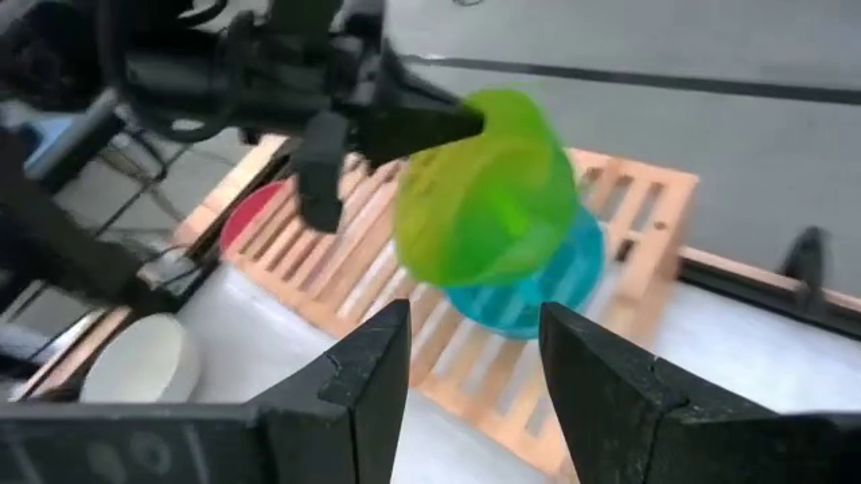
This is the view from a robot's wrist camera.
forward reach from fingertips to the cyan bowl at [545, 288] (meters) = 0.188
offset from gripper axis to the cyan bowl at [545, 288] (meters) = 0.067 to the right, then 0.087 down
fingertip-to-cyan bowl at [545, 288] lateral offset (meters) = 0.067 to the right
